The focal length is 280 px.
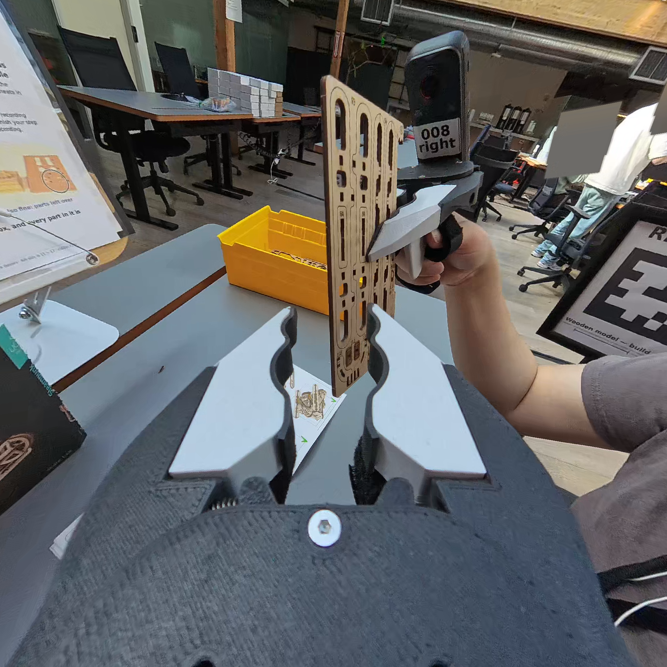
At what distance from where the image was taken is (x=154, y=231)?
2.17 metres

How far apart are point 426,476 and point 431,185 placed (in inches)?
9.25

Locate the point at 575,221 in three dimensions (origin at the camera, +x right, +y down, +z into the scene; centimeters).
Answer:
(189.2, -87.6, 218.9)

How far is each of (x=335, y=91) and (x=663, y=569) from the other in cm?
45.1

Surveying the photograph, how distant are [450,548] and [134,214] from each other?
293.1 centimetres

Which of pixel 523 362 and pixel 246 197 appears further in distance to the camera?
pixel 246 197

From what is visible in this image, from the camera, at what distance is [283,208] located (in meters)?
3.07

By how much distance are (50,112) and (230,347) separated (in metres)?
0.32

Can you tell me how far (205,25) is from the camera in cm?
447.8

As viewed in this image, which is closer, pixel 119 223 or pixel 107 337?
pixel 119 223

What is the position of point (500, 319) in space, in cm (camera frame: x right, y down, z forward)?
(19.9, -1.7, 33.4)

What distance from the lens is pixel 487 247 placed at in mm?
270

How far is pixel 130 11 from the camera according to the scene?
11.417 ft

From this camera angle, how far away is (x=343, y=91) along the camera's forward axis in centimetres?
13.2

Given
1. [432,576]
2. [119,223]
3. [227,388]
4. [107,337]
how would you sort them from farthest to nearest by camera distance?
[107,337] > [119,223] > [227,388] > [432,576]

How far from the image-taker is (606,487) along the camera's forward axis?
0.34 metres

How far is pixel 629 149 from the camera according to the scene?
2.28 m

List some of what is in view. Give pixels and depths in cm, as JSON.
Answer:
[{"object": "grey desk", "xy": [152, 274], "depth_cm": 54.7}, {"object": "yellow bin", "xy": [274, 263], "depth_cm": 50.2}]
